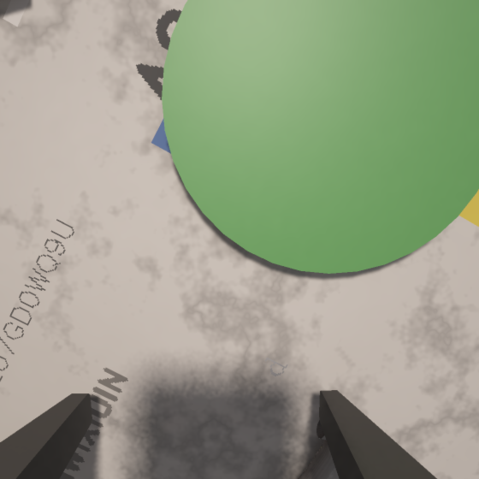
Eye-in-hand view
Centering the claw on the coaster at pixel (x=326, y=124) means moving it 3.6 cm right and 8.4 cm up.
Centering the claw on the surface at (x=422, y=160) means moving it 6.5 cm right and 7.4 cm up.
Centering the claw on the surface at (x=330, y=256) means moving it 3.8 cm right and 4.6 cm up.
